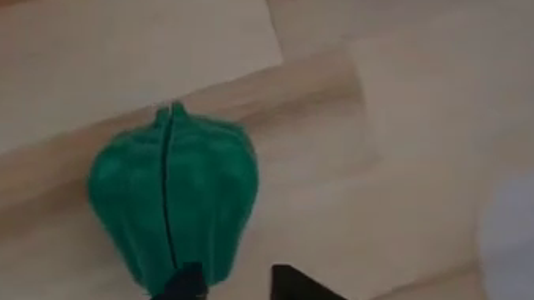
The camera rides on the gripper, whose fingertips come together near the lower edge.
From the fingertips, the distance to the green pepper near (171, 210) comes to 1.4 in.
